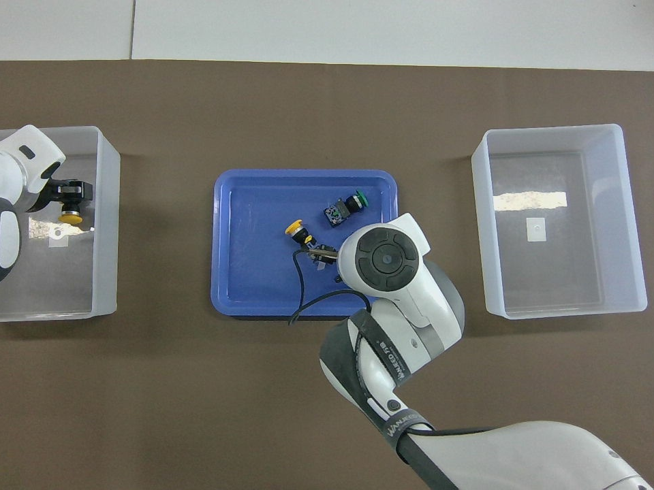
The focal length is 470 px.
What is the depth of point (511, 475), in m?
0.387
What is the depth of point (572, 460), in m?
0.371
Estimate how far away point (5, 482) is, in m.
0.811
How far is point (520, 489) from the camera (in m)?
0.379
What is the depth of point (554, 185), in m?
0.896
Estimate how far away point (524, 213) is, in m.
0.892
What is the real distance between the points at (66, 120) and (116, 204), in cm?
20.4
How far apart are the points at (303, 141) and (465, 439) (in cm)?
63.4
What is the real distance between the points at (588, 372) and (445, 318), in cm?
49.2
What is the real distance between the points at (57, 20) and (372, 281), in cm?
88.4
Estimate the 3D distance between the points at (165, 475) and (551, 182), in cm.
89.1
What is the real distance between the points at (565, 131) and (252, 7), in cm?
66.4
